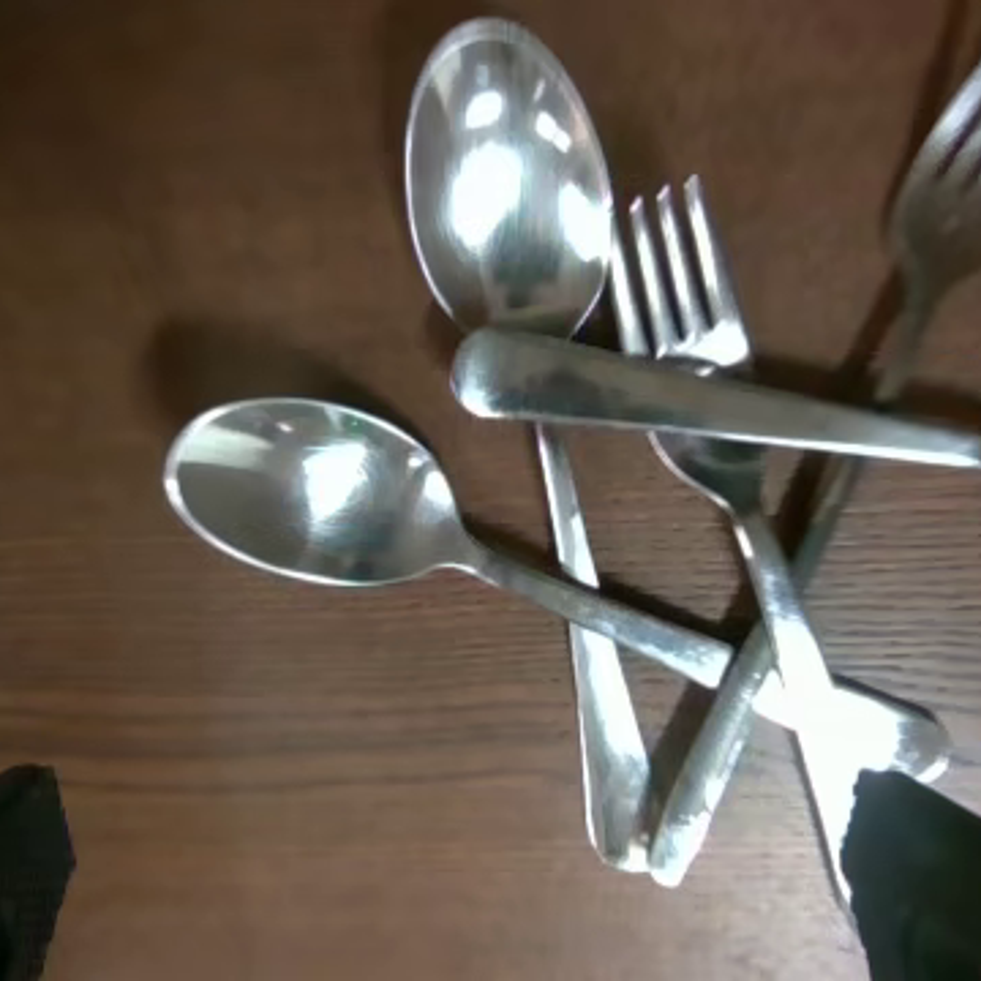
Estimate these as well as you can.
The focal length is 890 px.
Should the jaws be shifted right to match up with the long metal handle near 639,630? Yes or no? Yes.
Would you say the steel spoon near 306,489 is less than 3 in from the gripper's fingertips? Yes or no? No.
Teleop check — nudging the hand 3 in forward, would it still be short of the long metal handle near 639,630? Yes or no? Yes.
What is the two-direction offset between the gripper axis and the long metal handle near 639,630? 1.8 in to the right; 1.9 in down.
